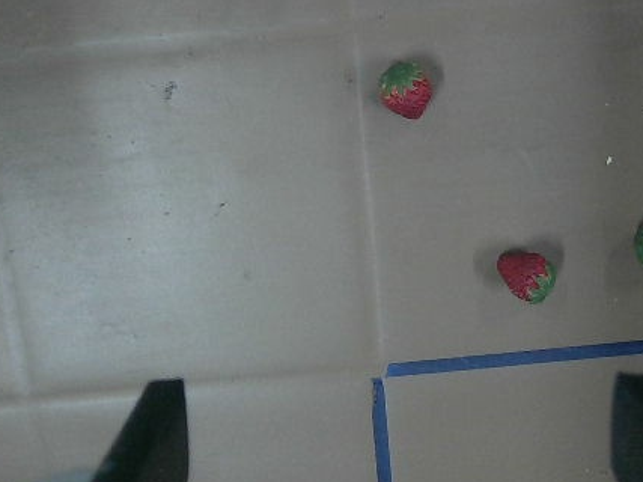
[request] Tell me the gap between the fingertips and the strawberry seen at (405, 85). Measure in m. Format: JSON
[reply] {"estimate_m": 0.286}
